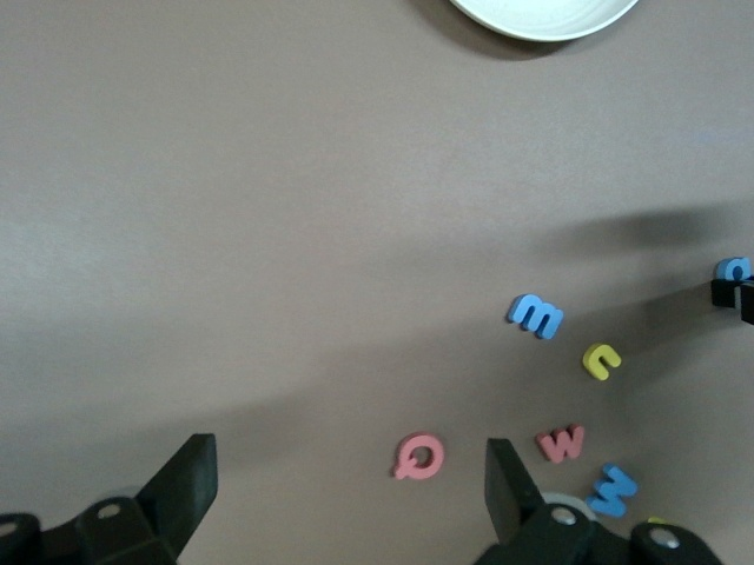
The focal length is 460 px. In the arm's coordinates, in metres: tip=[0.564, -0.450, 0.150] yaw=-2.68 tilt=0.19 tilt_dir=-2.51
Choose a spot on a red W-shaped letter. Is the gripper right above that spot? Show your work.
Red W-shaped letter: pixel (559, 444)
Where the gripper would land: (324, 366)
Offset right in the picture: about 0.175 m
Offset up in the picture: about -0.072 m
Picture right, in the arm's axes = (cos(yaw), sin(yaw)) = (cos(-2.68), sin(-2.68)) = (-0.895, -0.445)
Picture up, in the arm's axes = (-sin(yaw), cos(yaw)) = (0.445, -0.895)
Move = offset right * picture right + offset up * picture up = 0.175 * (-0.895, -0.445) + (-0.072) * (0.445, -0.895) = (-0.189, -0.013) m
Goal = tip + move = (0.564, -0.450) + (-0.189, -0.013) = (0.375, -0.463) m
Length of the move = sqrt((-0.189)^2 + (-0.013)^2) = 0.189 m
Lined up (within 0.02 m)? 0.189 >= 0.02, so no
